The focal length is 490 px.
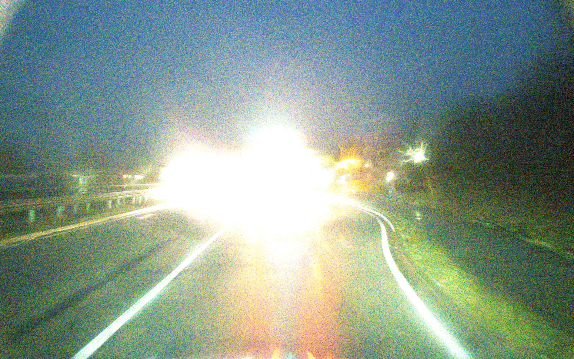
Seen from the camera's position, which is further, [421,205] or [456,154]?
[456,154]

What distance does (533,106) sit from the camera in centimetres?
2499

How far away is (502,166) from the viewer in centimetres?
2618

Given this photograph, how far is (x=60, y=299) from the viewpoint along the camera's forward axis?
6.30 metres

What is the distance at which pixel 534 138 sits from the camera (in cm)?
2420

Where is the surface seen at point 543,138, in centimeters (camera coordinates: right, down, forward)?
(1229, -188, 2339)

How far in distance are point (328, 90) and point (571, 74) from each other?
4673cm

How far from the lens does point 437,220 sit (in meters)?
18.6

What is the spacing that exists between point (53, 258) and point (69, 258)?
0.29m

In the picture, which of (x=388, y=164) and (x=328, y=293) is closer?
(x=328, y=293)

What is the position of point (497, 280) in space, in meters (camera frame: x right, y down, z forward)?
(3.10, 1.41, 7.19)

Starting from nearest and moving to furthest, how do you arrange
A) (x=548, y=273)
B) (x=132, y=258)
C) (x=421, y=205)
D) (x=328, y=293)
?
(x=328, y=293) → (x=548, y=273) → (x=132, y=258) → (x=421, y=205)

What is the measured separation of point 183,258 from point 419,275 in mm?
4371

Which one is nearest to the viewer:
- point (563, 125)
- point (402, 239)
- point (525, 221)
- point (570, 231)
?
point (402, 239)

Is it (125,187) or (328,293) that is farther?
(125,187)

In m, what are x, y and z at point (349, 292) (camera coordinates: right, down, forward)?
(0.89, 1.52, 6.92)

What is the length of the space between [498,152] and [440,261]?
66.1 ft

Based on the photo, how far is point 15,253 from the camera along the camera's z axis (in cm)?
990

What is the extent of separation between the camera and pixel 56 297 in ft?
20.9

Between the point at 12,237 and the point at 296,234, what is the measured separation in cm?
663

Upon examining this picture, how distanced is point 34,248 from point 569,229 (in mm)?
13908

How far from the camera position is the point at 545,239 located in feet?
45.3

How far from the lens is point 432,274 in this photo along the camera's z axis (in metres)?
7.59
